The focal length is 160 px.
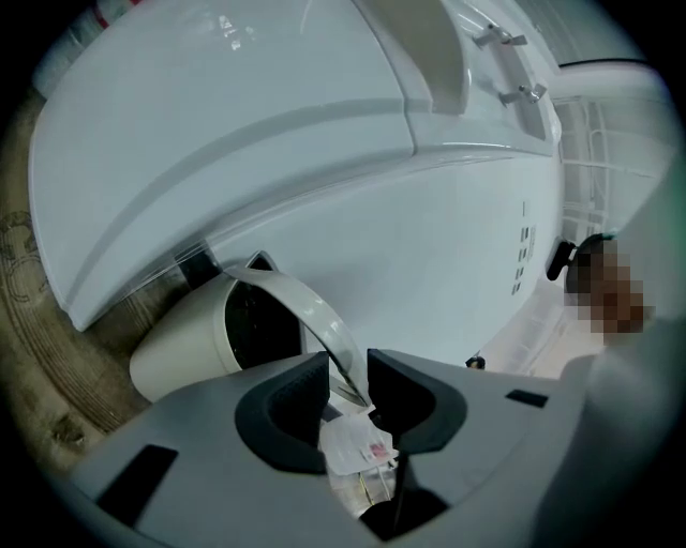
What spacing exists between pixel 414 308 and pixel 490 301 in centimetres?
58.3

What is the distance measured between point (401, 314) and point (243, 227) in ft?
1.686

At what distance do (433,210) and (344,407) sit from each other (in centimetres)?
84.6

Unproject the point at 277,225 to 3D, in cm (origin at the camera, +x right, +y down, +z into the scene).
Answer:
(-14.6, -10.2, 32.8)

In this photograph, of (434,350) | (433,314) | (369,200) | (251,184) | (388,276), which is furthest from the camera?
(434,350)

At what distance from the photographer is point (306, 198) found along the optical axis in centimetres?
32.2

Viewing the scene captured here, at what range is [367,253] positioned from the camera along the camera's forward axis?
1.342ft

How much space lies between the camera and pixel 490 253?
565 millimetres

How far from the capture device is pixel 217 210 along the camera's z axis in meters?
0.070

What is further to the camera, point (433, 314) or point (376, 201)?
point (433, 314)

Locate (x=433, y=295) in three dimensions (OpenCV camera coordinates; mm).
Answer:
(317, 85, 534)

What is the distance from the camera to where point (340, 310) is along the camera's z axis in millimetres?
449

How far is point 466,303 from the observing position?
0.622 meters

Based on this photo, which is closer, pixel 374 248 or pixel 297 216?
pixel 297 216

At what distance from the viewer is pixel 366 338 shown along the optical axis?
51.2 centimetres

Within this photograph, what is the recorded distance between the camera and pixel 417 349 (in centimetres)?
62.1

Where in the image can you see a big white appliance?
(322,138)

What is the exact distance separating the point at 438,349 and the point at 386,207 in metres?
0.716
